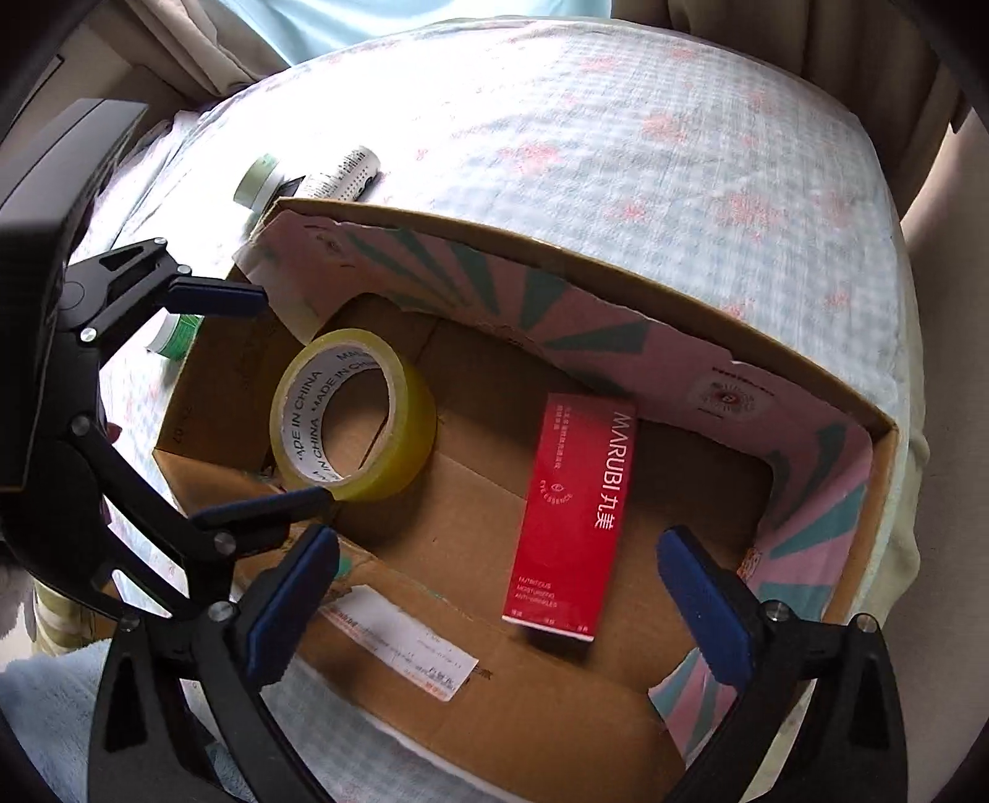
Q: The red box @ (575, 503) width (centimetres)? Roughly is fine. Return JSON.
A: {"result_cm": 4}
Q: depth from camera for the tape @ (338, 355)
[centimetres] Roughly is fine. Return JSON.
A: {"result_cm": 21}
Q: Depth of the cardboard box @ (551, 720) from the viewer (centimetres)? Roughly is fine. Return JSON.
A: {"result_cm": 11}
